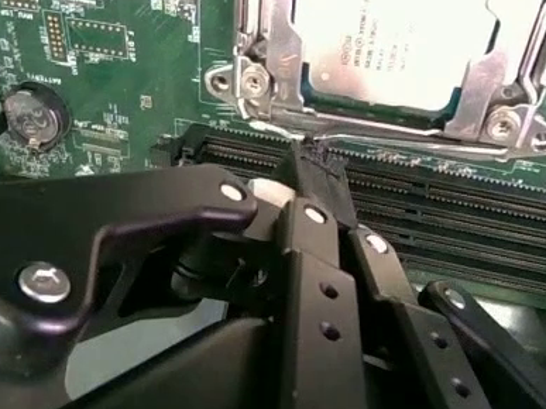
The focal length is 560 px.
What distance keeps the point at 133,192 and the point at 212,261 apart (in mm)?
22

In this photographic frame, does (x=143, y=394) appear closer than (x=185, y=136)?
Yes

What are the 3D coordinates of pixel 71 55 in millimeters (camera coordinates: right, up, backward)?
(-65, 48, -179)

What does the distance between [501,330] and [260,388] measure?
6.3 cm

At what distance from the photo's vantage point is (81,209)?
0.286ft

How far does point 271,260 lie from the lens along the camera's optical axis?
0.110m

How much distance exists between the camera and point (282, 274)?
0.099 meters

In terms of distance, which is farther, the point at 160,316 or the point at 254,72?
the point at 254,72

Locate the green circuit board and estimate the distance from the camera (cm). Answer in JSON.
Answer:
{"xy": [100, 2], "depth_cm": 16.5}

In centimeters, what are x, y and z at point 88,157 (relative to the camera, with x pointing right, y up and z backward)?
(-6.7, 1.7, -20.2)

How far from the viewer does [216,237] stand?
0.108 metres

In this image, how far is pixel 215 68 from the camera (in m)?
0.168

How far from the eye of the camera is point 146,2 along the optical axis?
0.162 metres

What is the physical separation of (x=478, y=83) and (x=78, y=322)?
117mm

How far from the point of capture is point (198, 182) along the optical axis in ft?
0.365

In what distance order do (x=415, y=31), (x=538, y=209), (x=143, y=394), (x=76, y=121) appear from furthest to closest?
(x=76, y=121) → (x=538, y=209) → (x=415, y=31) → (x=143, y=394)

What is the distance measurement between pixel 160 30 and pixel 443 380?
0.128 m

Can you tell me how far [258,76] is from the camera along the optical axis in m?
0.158
